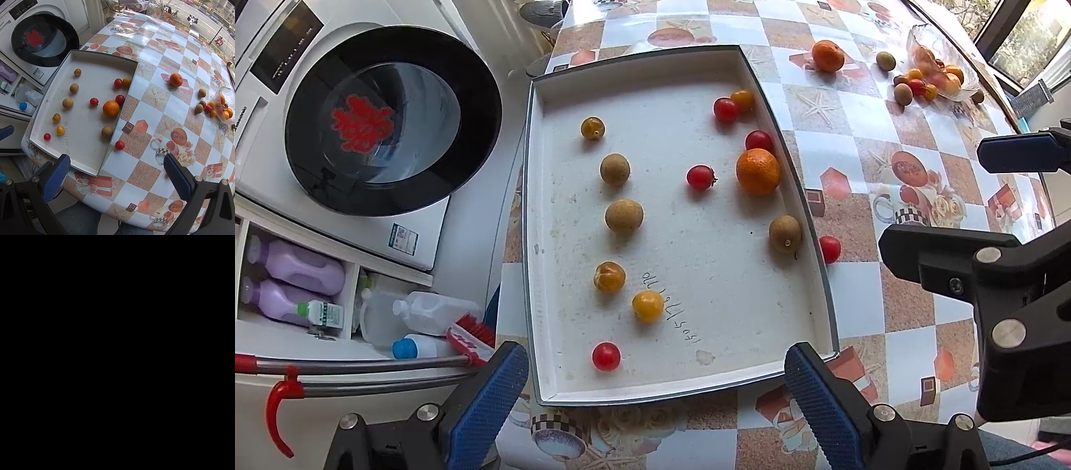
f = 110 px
- I want to know how far the red tomato near <119, 145> is from the camera. Use m. Reply in plain English.
- 0.233m or so.
- Estimate the true distance between pixel <104, 134> and the red tomato near <119, 145>. Use m. Reply in plain English.
- Looks like 0.040m.
- What distance separates pixel <104, 134> from the camera? Use m. Reply in plain English.
- Maybe 0.231m.
- what depth is the white tray near <87, 162> at
Use m. Reply in plain English.
- The camera is 0.238m from the white tray near <87, 162>.
- In three-dimensional space, how far apart are the white tray near <87, 162> and pixel <73, 139>? Use m. Reply in plain English.
- approx 0.065m
